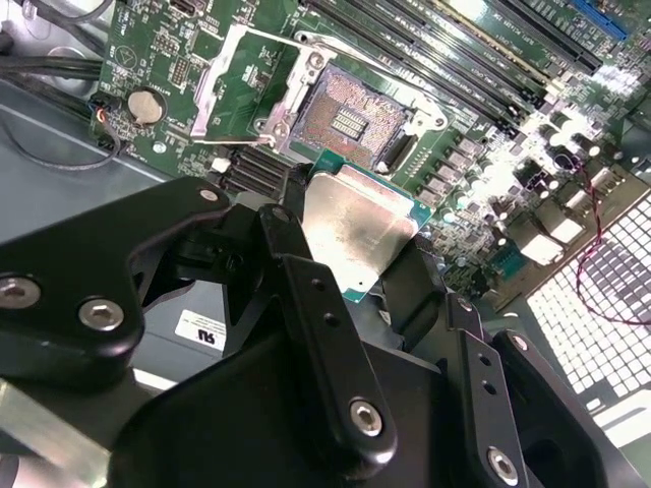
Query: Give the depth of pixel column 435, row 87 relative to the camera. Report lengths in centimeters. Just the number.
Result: 23.3
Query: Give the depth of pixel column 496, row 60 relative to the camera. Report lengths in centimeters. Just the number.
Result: 22.2
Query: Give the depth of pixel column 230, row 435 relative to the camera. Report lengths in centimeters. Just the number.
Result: 6.0
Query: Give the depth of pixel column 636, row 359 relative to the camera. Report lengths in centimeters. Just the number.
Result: 19.9
